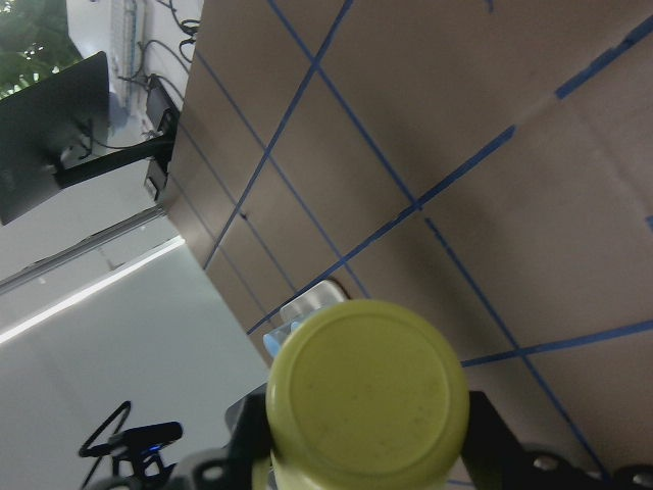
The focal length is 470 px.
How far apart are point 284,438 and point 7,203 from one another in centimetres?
137.1

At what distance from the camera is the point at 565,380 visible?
59.1 cm

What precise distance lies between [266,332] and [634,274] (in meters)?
0.99

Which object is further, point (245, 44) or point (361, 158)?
point (245, 44)

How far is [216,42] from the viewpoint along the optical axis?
814 millimetres

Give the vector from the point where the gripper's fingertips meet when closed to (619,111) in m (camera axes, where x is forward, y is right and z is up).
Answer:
(0.242, 0.236, 0.171)

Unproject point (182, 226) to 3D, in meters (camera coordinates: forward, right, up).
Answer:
(1.426, -0.440, 0.057)

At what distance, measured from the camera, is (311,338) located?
146 millimetres

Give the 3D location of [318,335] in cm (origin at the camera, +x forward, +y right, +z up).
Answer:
(14.6, -0.3, -2.8)

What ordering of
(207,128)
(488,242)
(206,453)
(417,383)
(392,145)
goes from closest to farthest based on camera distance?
(206,453) < (417,383) < (488,242) < (392,145) < (207,128)

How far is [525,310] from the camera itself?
1.922 ft

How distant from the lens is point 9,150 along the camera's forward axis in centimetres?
109.6

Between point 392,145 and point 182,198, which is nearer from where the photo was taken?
point 392,145

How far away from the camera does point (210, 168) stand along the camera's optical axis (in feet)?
3.55

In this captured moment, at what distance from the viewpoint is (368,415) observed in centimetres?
13.4

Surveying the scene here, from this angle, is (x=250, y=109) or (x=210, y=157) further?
(x=210, y=157)

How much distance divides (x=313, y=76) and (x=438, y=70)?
213 mm

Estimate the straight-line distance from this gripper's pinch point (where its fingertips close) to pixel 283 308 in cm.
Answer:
98.3

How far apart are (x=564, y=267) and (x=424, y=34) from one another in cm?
29.4

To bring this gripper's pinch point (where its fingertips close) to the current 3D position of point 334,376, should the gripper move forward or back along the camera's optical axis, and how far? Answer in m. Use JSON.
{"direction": "back", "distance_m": 0.020}

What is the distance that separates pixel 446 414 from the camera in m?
0.13

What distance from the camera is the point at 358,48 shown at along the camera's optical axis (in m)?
0.58

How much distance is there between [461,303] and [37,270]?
1.20m

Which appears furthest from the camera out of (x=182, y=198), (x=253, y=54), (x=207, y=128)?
(x=182, y=198)

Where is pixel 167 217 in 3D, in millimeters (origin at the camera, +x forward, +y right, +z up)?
(1515, -513, 87)

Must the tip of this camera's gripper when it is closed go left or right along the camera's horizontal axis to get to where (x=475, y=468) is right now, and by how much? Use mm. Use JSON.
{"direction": "right", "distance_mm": 30}

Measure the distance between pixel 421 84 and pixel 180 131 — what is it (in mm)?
734
